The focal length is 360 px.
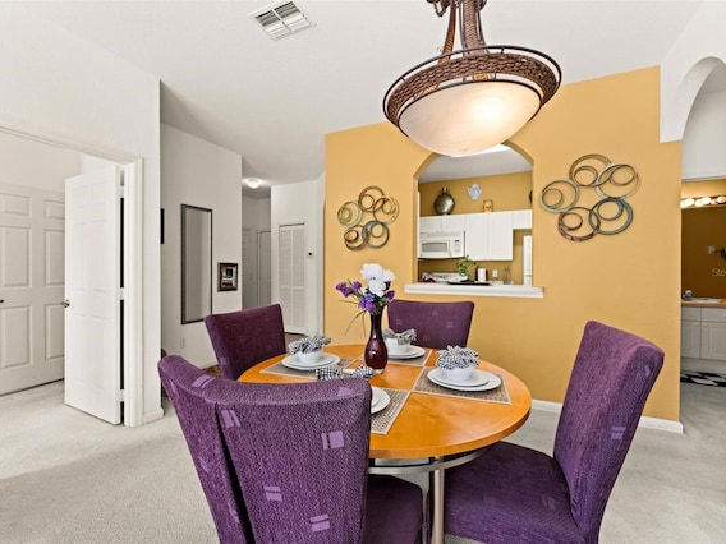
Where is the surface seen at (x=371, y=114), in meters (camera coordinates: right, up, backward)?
(0.08, 1.51, -3.43)

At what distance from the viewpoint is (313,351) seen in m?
1.62

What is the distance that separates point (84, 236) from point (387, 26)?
9.19ft

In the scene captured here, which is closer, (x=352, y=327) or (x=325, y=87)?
(x=325, y=87)

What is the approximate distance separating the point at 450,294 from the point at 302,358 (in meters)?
2.01

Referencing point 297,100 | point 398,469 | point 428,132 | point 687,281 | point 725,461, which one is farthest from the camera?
point 687,281

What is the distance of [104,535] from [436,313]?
1987 millimetres

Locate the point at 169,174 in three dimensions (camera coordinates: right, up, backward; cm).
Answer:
(-210, 106, -378)

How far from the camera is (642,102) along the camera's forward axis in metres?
2.74

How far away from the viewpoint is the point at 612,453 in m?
1.00

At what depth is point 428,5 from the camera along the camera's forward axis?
2.07m

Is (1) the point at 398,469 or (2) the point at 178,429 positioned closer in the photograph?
(1) the point at 398,469

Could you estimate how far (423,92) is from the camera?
51.7 inches

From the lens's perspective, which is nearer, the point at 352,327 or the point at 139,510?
the point at 139,510

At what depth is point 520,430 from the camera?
2628mm

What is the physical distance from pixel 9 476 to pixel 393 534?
91.6 inches

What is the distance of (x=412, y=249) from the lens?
11.5 feet

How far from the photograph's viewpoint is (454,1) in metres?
1.43

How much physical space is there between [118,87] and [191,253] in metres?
1.96

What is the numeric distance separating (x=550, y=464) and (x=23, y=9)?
351 cm

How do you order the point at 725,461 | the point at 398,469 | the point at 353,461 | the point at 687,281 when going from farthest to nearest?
the point at 687,281 > the point at 725,461 > the point at 398,469 > the point at 353,461

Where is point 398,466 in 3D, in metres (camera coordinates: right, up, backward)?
(0.10, -0.55, -1.02)

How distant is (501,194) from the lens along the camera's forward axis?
542 cm
